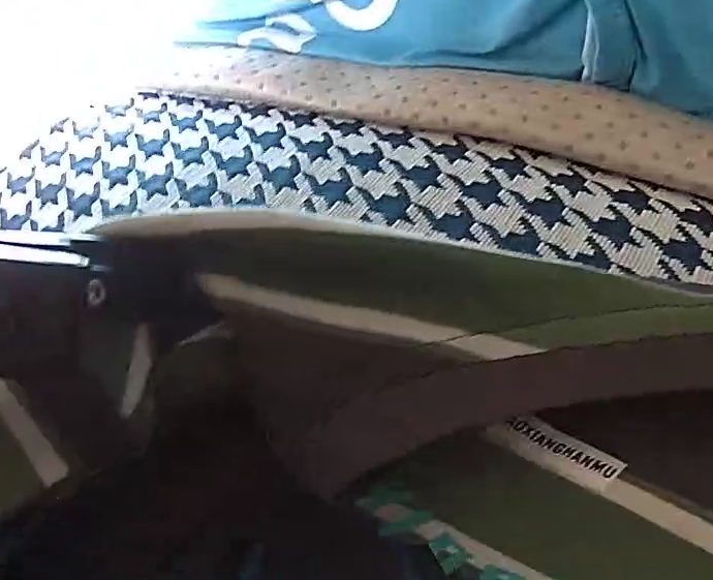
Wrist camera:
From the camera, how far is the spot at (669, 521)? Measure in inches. 6.5 inches
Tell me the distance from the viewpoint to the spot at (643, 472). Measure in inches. 6.8 inches
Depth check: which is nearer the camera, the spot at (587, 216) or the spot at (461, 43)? The spot at (587, 216)
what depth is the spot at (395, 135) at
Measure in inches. 12.5 inches
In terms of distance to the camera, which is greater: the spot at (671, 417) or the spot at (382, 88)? The spot at (382, 88)
